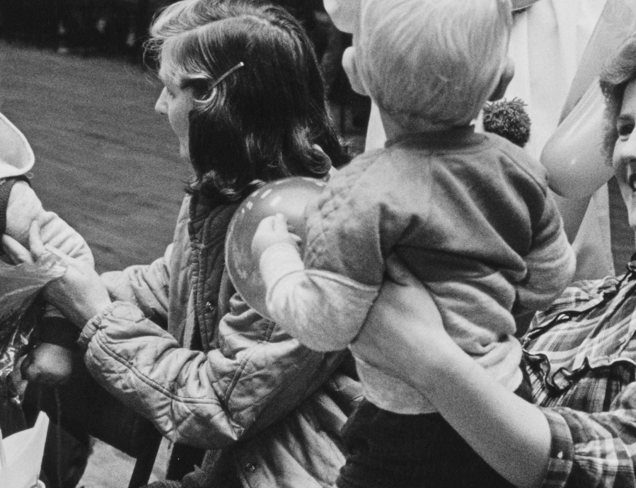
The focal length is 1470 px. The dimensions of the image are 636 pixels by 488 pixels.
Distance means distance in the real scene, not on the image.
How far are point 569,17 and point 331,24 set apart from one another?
13.2 feet

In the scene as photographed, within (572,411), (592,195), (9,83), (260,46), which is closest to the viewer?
(572,411)

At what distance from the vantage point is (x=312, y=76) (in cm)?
208

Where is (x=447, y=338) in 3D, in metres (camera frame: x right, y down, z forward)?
(0.13, 0.10, 1.49)

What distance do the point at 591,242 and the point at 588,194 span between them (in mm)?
412

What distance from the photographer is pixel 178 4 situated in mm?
2169

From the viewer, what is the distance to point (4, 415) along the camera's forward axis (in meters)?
2.17

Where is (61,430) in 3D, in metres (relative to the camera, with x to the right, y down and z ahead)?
(-0.41, 0.30, 2.35)

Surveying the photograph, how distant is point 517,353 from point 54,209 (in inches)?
180

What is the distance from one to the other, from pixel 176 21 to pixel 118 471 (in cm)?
181

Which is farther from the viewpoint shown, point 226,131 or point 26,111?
point 26,111

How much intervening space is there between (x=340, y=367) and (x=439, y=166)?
54 centimetres

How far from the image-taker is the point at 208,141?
6.66 feet

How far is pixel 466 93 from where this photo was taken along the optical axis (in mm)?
1539

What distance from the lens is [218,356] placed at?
1.98 m

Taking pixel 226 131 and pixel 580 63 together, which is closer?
pixel 226 131

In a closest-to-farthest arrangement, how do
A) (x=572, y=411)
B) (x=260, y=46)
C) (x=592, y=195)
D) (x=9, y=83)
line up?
(x=572, y=411) → (x=260, y=46) → (x=592, y=195) → (x=9, y=83)

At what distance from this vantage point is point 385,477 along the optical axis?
5.34ft

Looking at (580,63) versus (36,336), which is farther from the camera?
(580,63)

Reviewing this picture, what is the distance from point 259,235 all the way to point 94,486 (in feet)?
6.47

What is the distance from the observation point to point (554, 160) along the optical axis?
2.30 m

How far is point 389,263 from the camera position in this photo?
1580 mm

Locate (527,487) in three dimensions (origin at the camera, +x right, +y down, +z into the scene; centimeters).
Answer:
(21, 24, 145)
